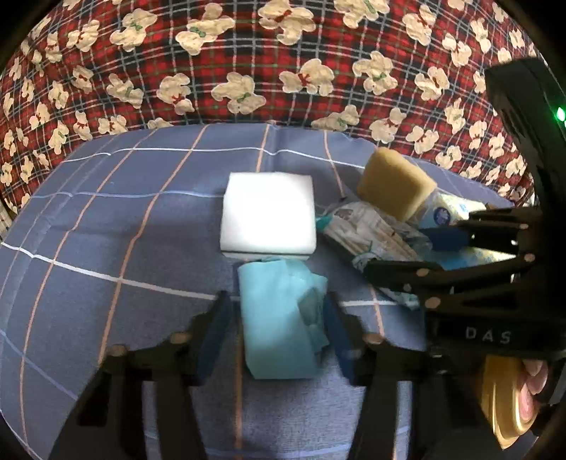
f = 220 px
Estimate, in the real 3D scene, the distance from the white block at [268, 213] to the light blue cloth at [282, 296]. Reply in plain English.
Estimated: 49 millimeters.
I'm wondering whether the white block at [268, 213] is less wide than 30 millimeters.
no
In this picture, how far from the camera is the white block at [268, 213]? Reply in plain English.
Close to 128 millimeters.
